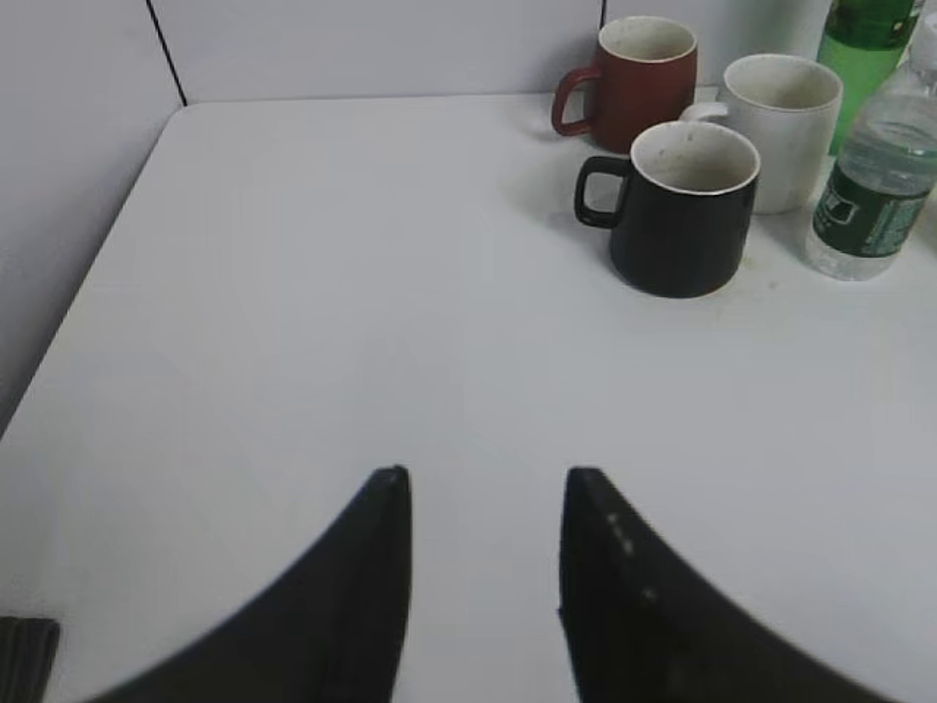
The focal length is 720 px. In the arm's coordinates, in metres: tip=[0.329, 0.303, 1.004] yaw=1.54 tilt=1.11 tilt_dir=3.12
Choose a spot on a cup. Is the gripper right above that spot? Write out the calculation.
Cup: at (678, 223)
Spot straight below the gripper: below the picture
Offset right in the picture ≈ 0.124 m
Offset up in the picture ≈ 0.297 m
Picture right, in the arm's axes = (cos(yaw), sin(yaw)) = (cos(1.54), sin(1.54)) = (0.031, 1.000)
Picture up, in the arm's axes = (-sin(yaw), cos(yaw)) = (-1.000, 0.031)
Move = offset right × picture right + offset up × picture up = 0.124 × (0.031, 1.000) + 0.297 × (-1.000, 0.031) = (-0.293, 0.133) m
Goal = tip + move = (0.329, 0.303) + (-0.293, 0.133) = (0.036, 0.436) m
Distance to move = √((-0.293)² + 0.133²) = 0.322 m
Lined up (within 0.02 m)? 0.322 ≥ 0.02, so no
